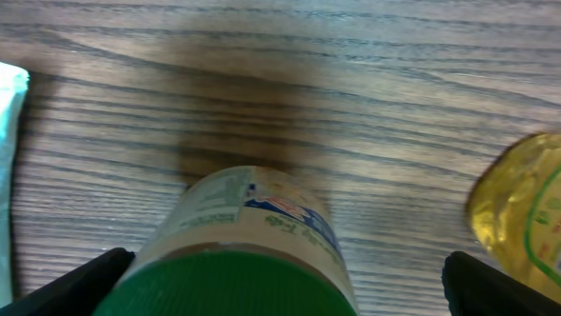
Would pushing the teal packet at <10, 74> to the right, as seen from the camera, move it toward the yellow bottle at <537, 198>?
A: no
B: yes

B

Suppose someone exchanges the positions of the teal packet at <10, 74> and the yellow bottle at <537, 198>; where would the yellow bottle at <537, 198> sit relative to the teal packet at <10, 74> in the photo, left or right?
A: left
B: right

A

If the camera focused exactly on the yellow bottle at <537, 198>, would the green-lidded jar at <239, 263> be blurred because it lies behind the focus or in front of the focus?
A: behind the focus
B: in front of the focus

B

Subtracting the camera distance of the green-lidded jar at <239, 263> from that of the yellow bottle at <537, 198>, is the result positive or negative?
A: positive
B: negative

A

